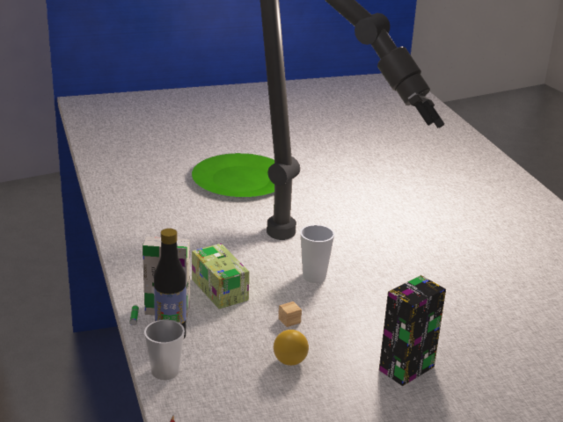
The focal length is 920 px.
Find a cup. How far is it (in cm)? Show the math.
Location: (164, 347)
Edge pixels: (164, 320), (164, 379)
Span in the image = 379 − 320 = 59 px
Real span ≈ 10.6 cm
Distance from the camera = focal length × real span / span in the image = 920 × 10.6 / 59 = 165.3 cm
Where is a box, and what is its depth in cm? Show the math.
Location: (412, 329)
Edge pixels: (402, 385), (419, 276)
Span in the image = √((419 − 402)² + (385 − 276)²) = 110 px
Real span ≈ 20.3 cm
Distance from the camera = focal length × real span / span in the image = 920 × 20.3 / 110 = 169.8 cm
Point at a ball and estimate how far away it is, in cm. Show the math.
Location: (290, 347)
Edge pixels: (291, 330), (291, 365)
Span in the image = 365 − 330 = 35 px
Real span ≈ 6.5 cm
Distance from the camera = focal length × real span / span in the image = 920 × 6.5 / 35 = 170.9 cm
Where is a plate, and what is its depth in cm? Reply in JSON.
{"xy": [235, 175], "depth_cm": 241.5}
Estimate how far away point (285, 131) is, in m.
2.032
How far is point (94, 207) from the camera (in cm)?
224.1
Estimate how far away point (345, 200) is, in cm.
232.8
